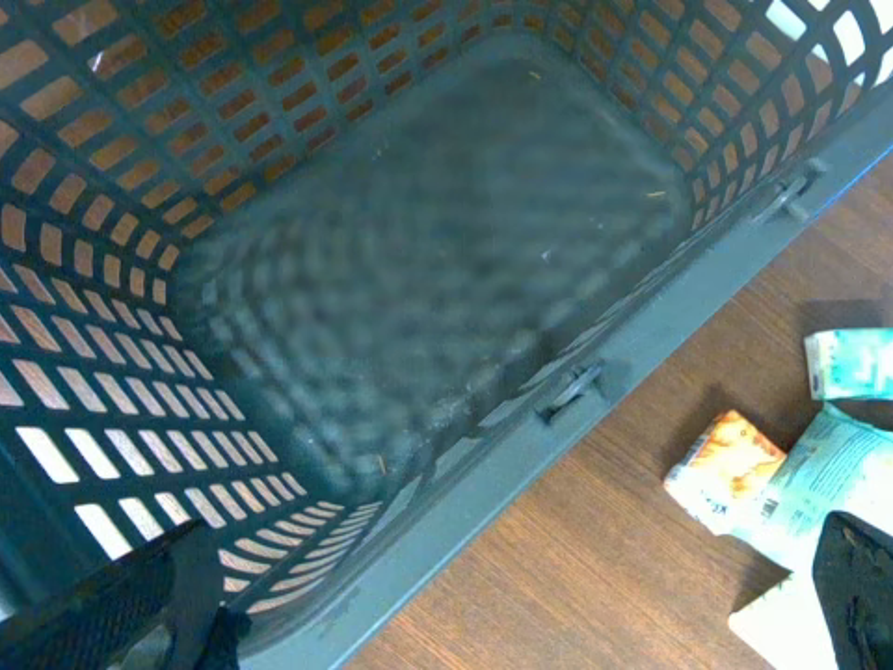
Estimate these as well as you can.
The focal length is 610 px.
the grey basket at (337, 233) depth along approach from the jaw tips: 334 mm.
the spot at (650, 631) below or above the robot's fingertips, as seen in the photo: Below.
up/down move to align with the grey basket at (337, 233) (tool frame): Down: 48 mm.
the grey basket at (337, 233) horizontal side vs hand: Left.
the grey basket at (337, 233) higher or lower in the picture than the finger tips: Higher.
